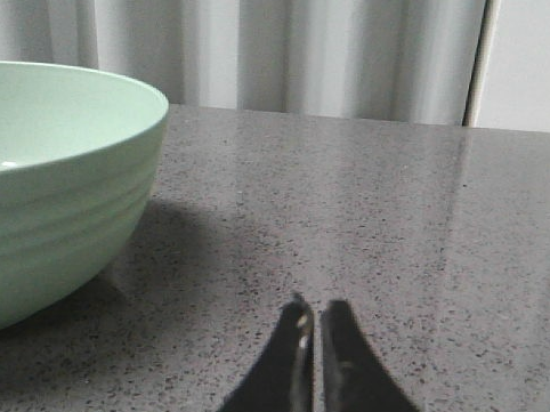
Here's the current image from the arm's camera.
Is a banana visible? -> no
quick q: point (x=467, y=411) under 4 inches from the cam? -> no
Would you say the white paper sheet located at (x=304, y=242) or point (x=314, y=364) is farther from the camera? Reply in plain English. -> I can't spot any white paper sheet.
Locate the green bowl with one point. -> (x=46, y=212)
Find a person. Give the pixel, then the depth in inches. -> I can't tell, because I don't see any person.
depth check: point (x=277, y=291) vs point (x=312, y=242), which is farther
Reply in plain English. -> Point (x=312, y=242) is deeper.
